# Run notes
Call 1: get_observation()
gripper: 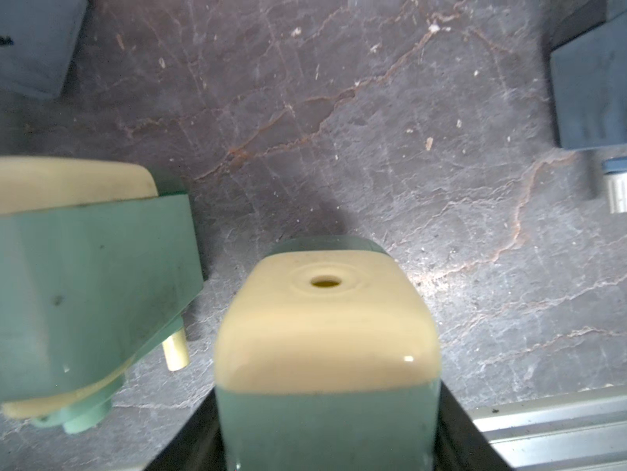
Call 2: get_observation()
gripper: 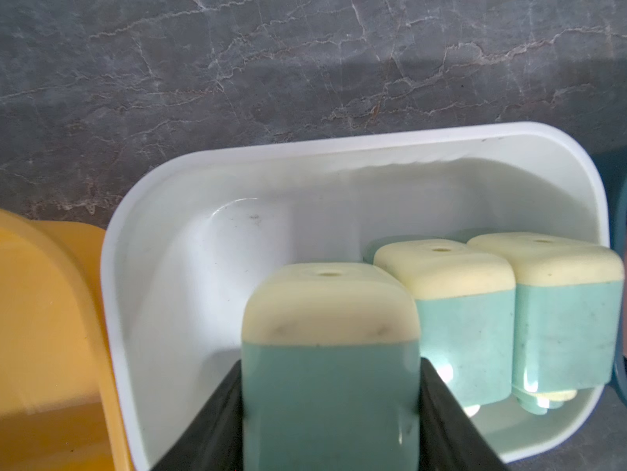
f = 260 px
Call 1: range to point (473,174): 0.143 m
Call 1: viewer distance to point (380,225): 0.149 m
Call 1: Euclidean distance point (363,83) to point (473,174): 0.077 m
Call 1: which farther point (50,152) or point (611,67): Point (50,152)
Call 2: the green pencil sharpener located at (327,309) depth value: 0.077 m
